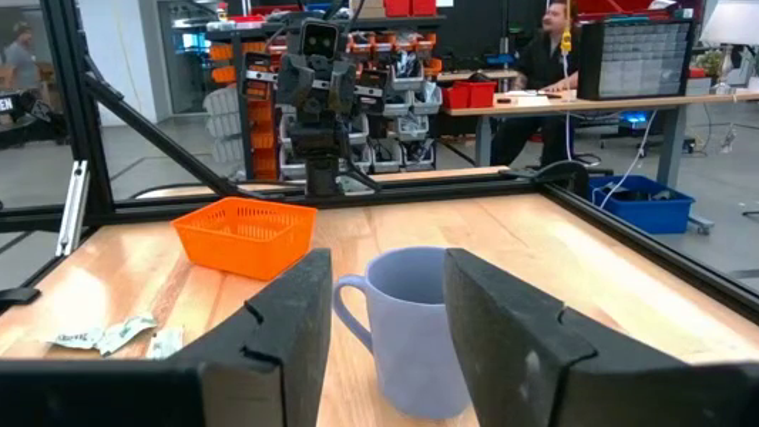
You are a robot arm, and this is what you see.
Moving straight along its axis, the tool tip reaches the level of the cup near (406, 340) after 5.8in.
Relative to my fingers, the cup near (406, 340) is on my right.
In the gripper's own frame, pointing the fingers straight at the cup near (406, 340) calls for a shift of 1.2in to the right and 5.5in down.
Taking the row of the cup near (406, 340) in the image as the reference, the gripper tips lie above it.
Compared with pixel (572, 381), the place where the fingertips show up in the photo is higher.
